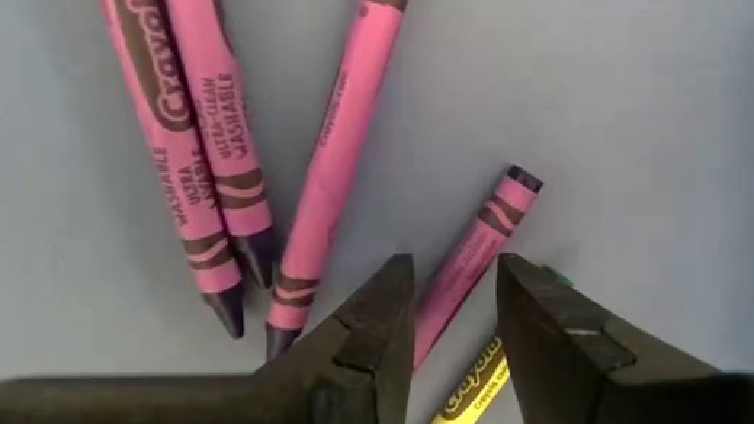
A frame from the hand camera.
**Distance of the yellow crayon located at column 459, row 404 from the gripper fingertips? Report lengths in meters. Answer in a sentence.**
From the fingertips, the distance to the yellow crayon located at column 459, row 404 comes to 0.036 meters.

